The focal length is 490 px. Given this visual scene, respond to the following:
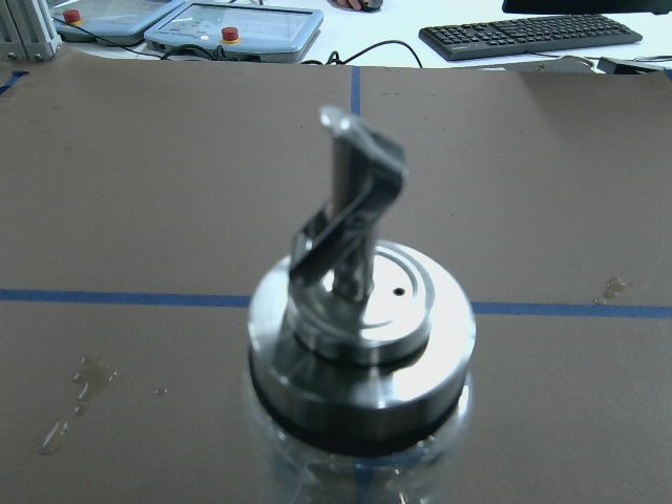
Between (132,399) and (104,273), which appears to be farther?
(104,273)

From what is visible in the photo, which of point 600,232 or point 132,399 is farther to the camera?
point 600,232

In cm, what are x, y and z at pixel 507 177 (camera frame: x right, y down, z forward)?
(15.7, -6.7, 44.8)

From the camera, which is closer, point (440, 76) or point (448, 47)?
point (440, 76)

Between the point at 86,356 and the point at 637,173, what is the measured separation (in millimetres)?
486

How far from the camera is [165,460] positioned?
0.248 metres

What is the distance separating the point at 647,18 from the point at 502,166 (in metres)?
0.958

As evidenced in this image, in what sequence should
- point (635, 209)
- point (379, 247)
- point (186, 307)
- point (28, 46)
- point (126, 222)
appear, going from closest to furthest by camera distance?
point (379, 247), point (186, 307), point (126, 222), point (635, 209), point (28, 46)

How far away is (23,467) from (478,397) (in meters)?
0.243

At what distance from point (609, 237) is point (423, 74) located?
0.328m

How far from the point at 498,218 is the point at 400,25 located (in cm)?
77.2

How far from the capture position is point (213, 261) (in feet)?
1.166

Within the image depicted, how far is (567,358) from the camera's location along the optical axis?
302 millimetres

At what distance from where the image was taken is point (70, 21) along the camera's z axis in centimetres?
90.4

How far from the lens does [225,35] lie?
0.844 metres

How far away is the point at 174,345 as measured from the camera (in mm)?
300

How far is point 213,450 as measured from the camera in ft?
0.828

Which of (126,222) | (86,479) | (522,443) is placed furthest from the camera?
(126,222)

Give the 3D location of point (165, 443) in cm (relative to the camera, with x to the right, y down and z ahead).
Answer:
(-9.0, 10.1, 25.4)

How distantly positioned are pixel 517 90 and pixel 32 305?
0.545 m

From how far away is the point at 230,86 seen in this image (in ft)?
1.867

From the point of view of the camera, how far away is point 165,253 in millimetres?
360

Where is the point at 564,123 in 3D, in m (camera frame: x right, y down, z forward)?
(0.247, -0.138, 0.528)
